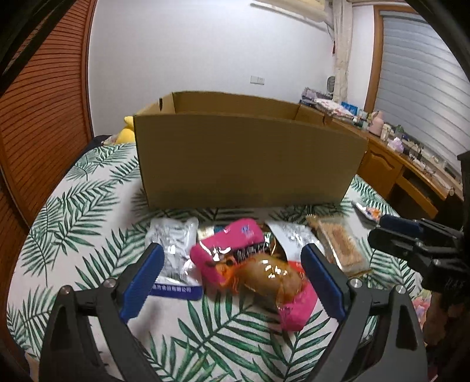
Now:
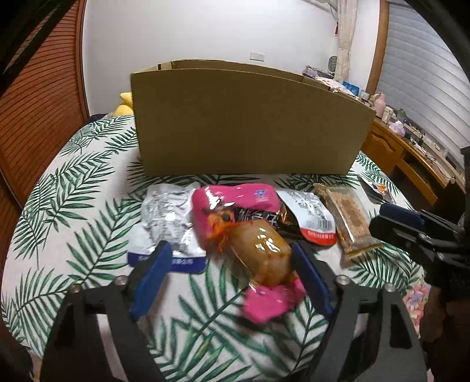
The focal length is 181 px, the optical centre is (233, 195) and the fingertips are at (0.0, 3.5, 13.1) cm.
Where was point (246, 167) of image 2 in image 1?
[243, 199]
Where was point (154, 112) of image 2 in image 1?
[156, 153]
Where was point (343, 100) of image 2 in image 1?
[333, 134]
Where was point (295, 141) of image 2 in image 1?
[288, 176]
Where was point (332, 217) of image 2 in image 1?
[322, 247]
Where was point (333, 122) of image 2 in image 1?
[325, 156]
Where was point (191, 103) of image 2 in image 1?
[190, 146]
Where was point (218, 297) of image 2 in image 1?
[213, 321]
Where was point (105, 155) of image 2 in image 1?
[110, 184]
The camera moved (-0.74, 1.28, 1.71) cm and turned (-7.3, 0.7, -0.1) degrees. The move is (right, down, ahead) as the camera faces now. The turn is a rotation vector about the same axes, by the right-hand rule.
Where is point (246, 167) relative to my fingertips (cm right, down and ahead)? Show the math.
Match in image 1: (243, 199)
Lens distortion: too large to triangulate
Depth ≈ 21.7 cm
Right of the camera = (x - centre x) × depth / focal length = (246 - 233) × 21.7 / 181 = 1.6 cm
Down from the camera = (y - centre y) × depth / focal length = (167 - 195) × 21.7 / 181 = -3.4 cm
Offset = (right, down, depth) - fingertips = (1.6, -3.4, 21.7) - (0.0, 3.5, 13.1) = (1.6, -6.9, 8.6) cm
If I closed now, would that point be between the fingertips? no
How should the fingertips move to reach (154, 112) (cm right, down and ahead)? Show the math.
Match in image 1: (156, 153)
Lens distortion: too large to triangulate
Depth ≈ 14.6 cm
Right of the camera ≈ -7.5 cm
Down from the camera ≈ -7.9 cm
Offset = (right, down, depth) - fingertips = (-7.5, -7.9, 14.6) - (0.0, 3.5, 13.1) = (-7.5, -11.4, 1.5) cm
If I closed now, would that point be between the fingertips? no
